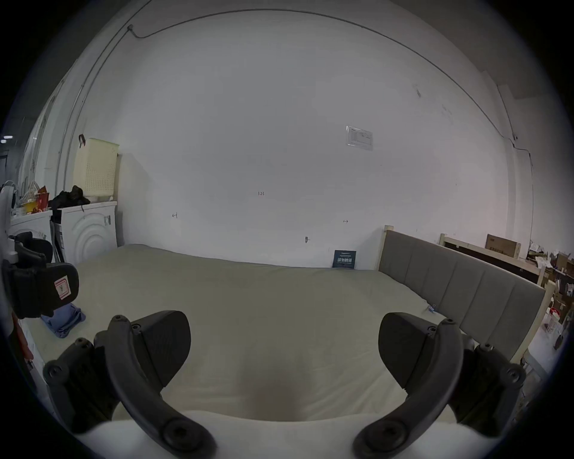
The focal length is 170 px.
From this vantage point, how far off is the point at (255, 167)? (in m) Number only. 1.061
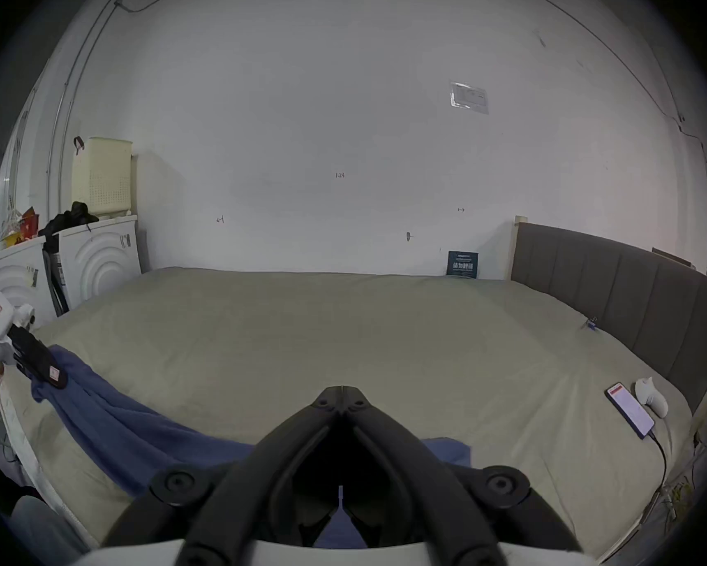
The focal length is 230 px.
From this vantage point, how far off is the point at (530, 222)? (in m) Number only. 1.050
